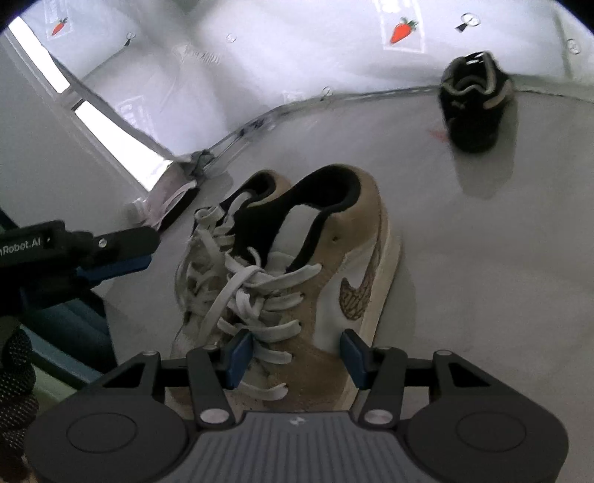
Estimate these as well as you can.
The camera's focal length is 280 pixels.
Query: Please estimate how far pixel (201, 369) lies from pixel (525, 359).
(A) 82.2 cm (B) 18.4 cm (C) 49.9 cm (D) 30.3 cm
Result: (B) 18.4 cm
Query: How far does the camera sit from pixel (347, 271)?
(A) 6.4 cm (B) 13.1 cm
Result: (B) 13.1 cm
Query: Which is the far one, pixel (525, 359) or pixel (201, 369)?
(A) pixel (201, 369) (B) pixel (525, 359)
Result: (B) pixel (525, 359)
